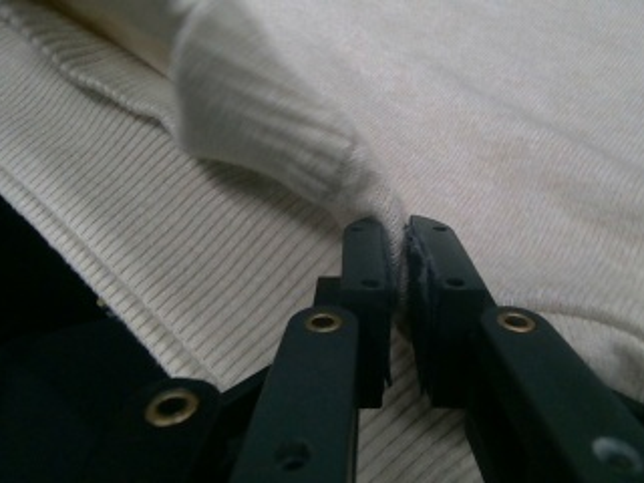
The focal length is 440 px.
Prompt: From this vantage point, how far off is the ribbed cuff near (266, 137)?
Response: Roughly 131mm

Prompt: Is it the case that the point at (329, 373) is closer to the camera than the point at (268, 81)?
Response: Yes

Prompt: How far does the camera sit from the point at (206, 335)?
Response: Roughly 113mm

Prompt: Determine the distance from the ribbed cuff near (266, 137) to the point at (329, 373).
Response: Roughly 86mm

Prompt: Which object lies further away from the lens, the point at (176, 310) or the point at (89, 166)?
Response: The point at (89, 166)

Prompt: Of the two, the point at (182, 314) and the point at (477, 107), which is closest to the camera?
Response: The point at (182, 314)

Prompt: Next, the distance between the point at (176, 310) and the point at (182, 314).
Response: Roughly 3mm

